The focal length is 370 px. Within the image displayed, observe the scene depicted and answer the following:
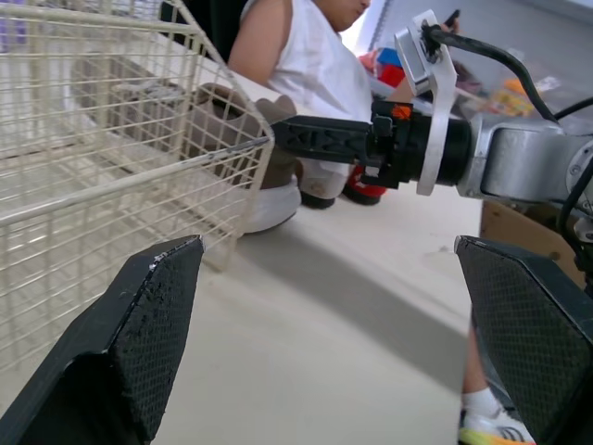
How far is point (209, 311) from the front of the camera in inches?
9.28

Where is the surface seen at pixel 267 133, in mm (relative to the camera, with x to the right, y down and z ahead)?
(-18, -51, 209)

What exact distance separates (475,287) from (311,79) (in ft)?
2.955

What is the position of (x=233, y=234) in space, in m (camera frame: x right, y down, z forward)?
(-0.048, 0.008, 0.264)

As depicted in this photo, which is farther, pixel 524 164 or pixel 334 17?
pixel 334 17

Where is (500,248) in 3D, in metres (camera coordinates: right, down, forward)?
(0.046, 0.006, 0.083)

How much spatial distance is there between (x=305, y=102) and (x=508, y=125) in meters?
0.725

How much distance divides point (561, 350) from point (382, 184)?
0.217 meters

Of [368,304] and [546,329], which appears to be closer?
[546,329]

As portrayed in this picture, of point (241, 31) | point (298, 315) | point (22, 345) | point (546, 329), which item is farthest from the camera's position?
point (241, 31)

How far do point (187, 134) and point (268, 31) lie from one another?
29.12 inches

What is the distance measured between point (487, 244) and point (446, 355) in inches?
8.87

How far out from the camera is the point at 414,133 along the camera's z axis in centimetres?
24.7

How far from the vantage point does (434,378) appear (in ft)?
0.841

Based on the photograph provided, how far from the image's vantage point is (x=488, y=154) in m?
0.244

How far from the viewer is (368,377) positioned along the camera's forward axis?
237 mm

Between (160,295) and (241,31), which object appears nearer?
(160,295)

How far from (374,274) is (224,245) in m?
0.138

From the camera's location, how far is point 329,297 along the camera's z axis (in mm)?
287

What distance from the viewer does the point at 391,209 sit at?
1.495 feet

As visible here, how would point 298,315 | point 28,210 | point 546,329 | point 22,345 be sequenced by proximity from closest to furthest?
1. point 546,329
2. point 28,210
3. point 22,345
4. point 298,315

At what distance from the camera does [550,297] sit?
0.213ft

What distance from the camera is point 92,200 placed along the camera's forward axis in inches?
5.12
